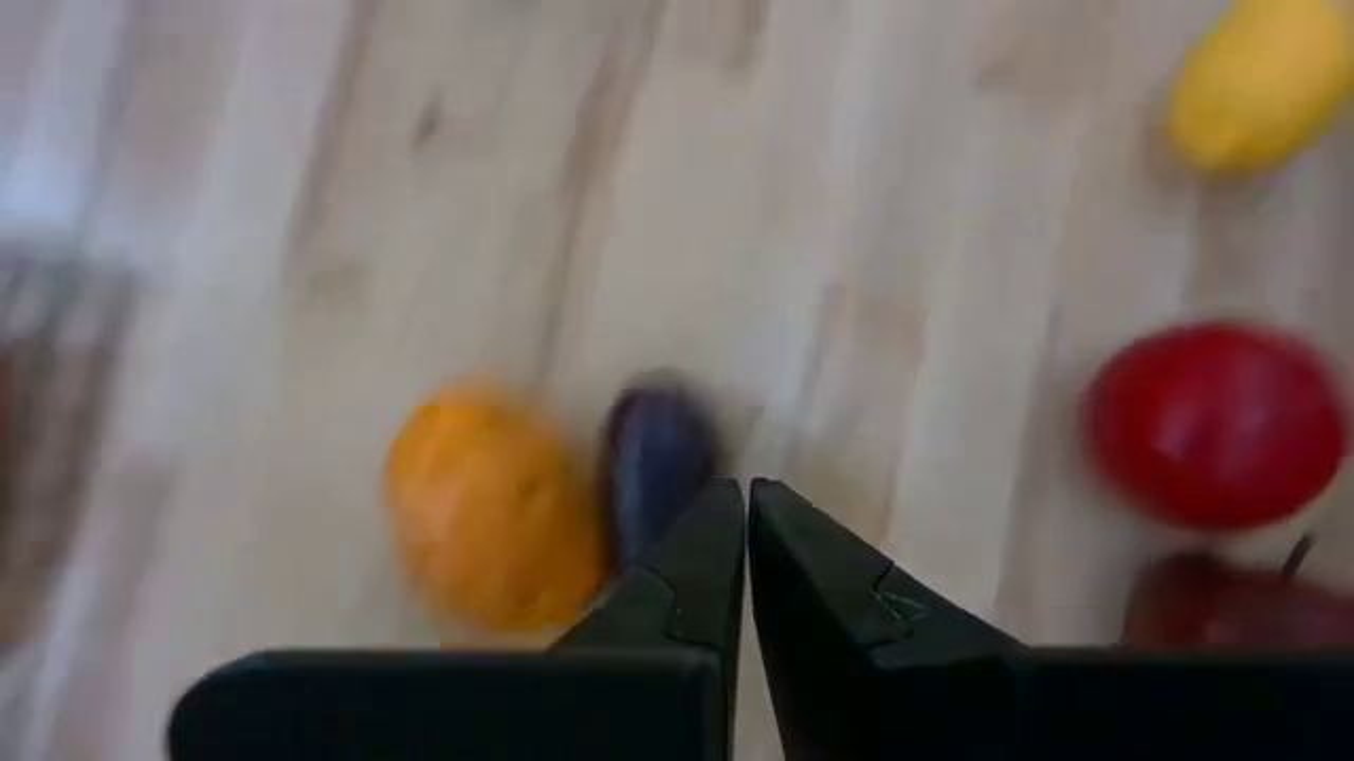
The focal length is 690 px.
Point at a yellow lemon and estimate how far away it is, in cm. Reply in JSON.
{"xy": [1266, 77], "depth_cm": 21.9}
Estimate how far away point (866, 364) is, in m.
0.26
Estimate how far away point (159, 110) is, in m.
0.29
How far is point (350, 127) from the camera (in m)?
0.29
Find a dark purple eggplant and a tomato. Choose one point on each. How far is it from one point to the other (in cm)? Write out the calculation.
Dark purple eggplant: pixel (661, 453), depth ≈ 22.9 cm
Tomato: pixel (1215, 411), depth ≈ 20.1 cm
Offset across the image ≈ 16.6 cm
Depth offset = 22.9 − 20.1 = 2.8 cm
Straight-line distance = √(offset across the image² + depth offset²) = √(16.6² + 2.8²) = 16.8 cm
